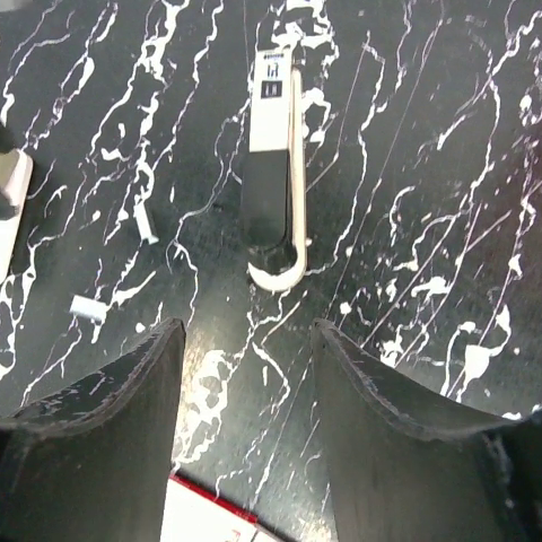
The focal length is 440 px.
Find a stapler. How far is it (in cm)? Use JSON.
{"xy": [273, 220], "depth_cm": 23.3}
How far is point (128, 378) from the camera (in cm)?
9.4
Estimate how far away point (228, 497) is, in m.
0.267
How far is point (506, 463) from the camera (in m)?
0.044
